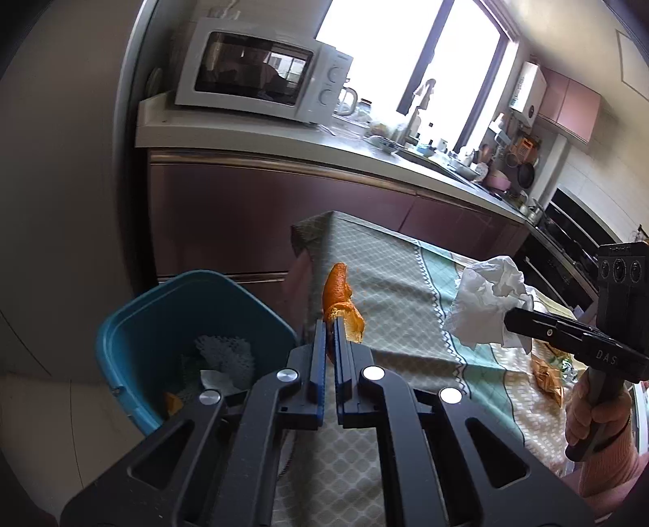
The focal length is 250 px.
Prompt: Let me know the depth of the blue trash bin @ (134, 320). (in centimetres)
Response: It's roughly 21.8 cm from the lens.

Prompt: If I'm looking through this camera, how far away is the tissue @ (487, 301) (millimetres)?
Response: Roughly 149 mm from the viewpoint.

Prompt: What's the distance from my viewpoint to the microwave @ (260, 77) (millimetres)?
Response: Approximately 481 mm.

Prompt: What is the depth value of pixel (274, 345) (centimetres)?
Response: About 28.6 cm from the camera.

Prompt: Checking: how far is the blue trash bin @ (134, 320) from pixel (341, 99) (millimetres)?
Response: Somewhere around 1019 mm.

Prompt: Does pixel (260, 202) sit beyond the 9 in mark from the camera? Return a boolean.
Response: true

